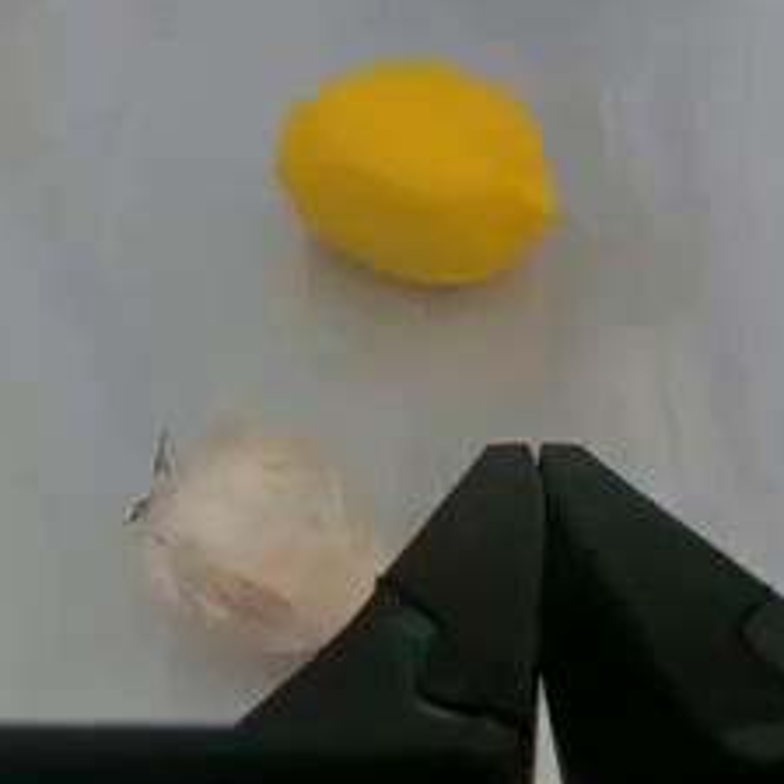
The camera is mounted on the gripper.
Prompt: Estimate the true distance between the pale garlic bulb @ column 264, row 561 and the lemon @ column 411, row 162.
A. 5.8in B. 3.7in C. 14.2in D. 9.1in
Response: B.

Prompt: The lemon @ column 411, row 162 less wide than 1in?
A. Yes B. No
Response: B.

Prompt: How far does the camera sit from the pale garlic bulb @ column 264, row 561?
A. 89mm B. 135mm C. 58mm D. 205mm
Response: D.

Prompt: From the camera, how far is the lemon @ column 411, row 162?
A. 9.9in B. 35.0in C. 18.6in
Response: A.

